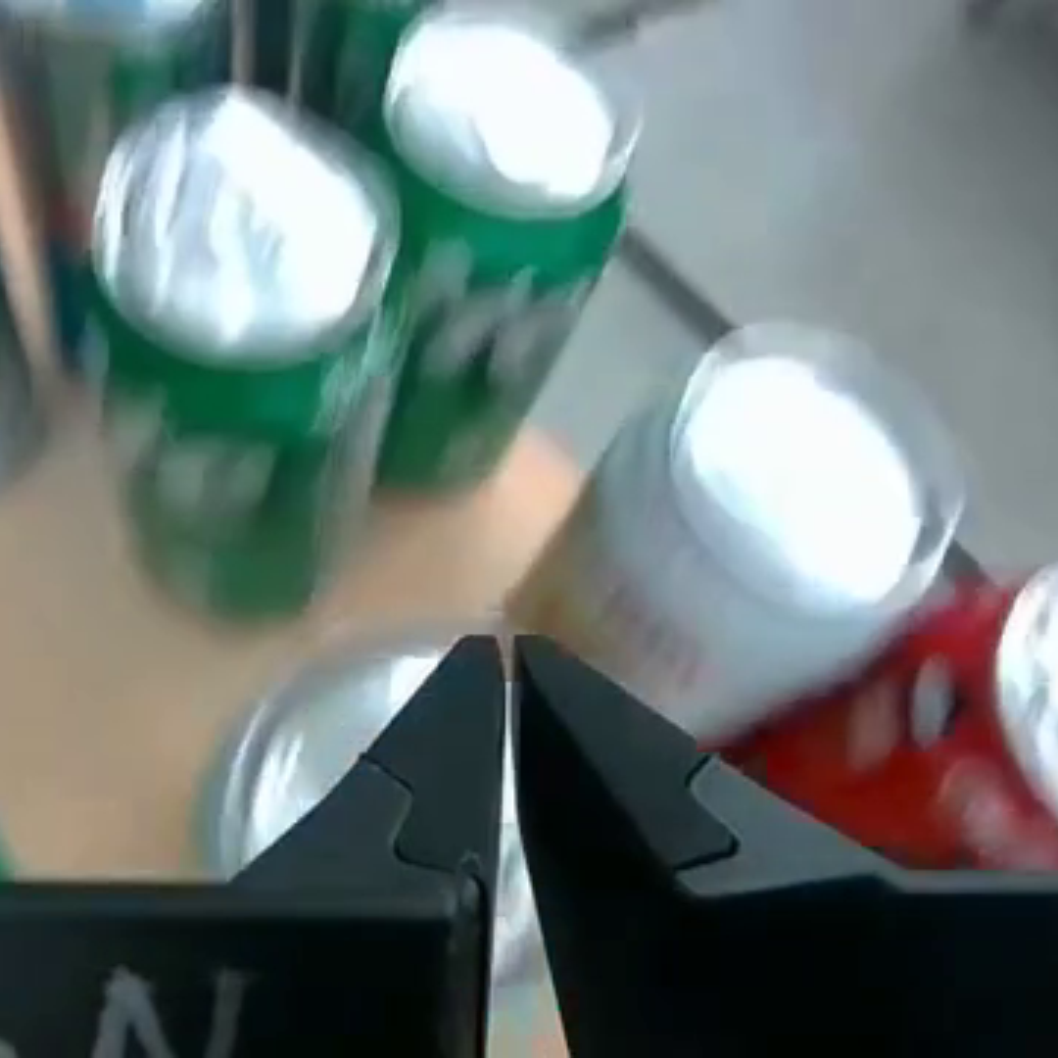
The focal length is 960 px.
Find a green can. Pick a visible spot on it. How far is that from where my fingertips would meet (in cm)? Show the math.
Where the fingertips would meet: at (526, 683), depth ~ 10.9 cm
Green can: at (245, 224), depth ~ 17.0 cm
Ahead = object depth - fingertip depth = 17.0 - 10.9 = 6.1 cm
Right of the fingertips ~ -4.4 cm
Down from the fingertips ~ -7.1 cm
Distance = sqrt(ahead**2 + right**2 + down**2) = sqrt(6.1**2 + (-4.4)**2 + (-7.1)**2) = 10.3 cm
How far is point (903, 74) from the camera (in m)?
2.16
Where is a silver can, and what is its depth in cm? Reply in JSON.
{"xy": [736, 571], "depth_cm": 16.4}
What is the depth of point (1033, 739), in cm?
15.6
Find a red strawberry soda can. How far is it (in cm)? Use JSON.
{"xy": [1056, 739], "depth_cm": 15.6}
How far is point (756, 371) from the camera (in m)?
0.19
